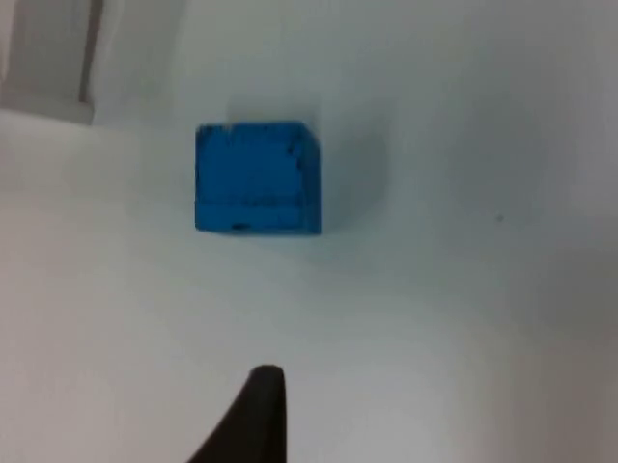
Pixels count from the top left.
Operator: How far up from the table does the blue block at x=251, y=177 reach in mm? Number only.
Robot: 50
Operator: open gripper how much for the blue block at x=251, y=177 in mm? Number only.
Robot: 61
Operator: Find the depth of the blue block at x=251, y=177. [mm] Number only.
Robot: 261
